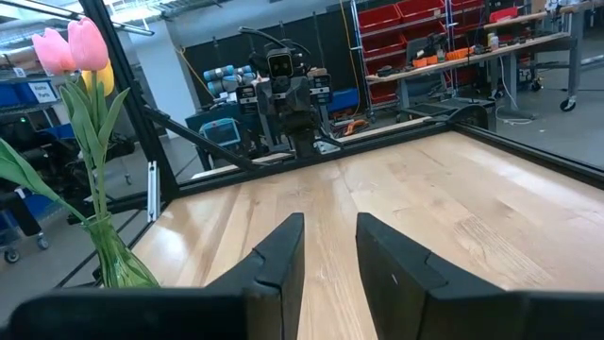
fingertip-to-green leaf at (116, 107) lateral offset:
22 cm left.
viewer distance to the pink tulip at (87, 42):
31 cm.
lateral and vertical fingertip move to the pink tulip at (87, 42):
23 cm left / 7 cm up.
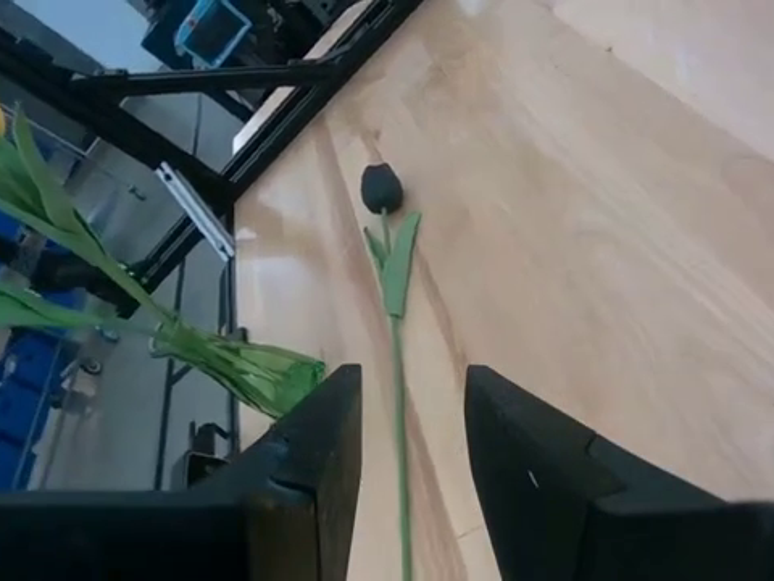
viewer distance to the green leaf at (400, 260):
41 cm.
